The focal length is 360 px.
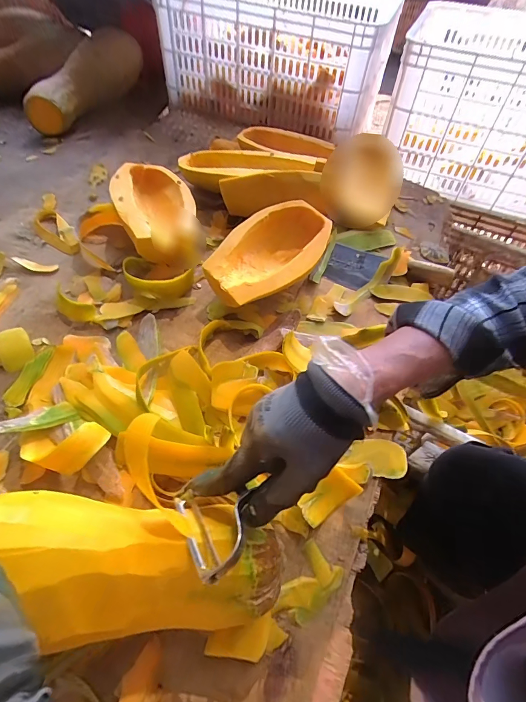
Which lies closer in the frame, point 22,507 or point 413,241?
point 22,507

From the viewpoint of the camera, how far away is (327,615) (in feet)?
1.129

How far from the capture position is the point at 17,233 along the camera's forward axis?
0.609 meters

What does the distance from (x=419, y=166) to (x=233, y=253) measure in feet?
1.984

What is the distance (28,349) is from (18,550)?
0.970ft

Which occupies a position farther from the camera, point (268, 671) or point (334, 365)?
point (268, 671)

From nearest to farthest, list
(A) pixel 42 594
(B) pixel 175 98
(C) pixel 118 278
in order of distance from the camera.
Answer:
(A) pixel 42 594 < (C) pixel 118 278 < (B) pixel 175 98

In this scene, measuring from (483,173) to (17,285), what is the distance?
3.141 ft

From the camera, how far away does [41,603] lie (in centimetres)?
25.0

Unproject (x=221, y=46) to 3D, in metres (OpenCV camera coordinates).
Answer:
(-0.099, -0.726, 0.861)

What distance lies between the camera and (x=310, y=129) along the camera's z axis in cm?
106.3

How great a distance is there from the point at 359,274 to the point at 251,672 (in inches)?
21.35

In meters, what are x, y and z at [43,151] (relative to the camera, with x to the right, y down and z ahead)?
(-0.490, -0.446, 0.805)

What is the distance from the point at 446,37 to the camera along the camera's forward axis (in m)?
0.917

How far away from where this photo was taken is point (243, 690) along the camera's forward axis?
30.6cm

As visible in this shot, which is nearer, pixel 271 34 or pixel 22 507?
pixel 22 507

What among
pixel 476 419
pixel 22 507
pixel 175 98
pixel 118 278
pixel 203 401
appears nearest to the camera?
pixel 22 507

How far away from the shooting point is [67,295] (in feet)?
1.780

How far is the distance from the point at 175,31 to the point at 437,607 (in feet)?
4.255

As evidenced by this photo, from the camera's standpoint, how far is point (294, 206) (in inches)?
23.00

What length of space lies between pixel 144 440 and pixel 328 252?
464mm

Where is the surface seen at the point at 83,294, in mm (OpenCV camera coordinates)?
(-269, -85, 541)

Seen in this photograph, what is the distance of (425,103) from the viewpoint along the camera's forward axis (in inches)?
31.40
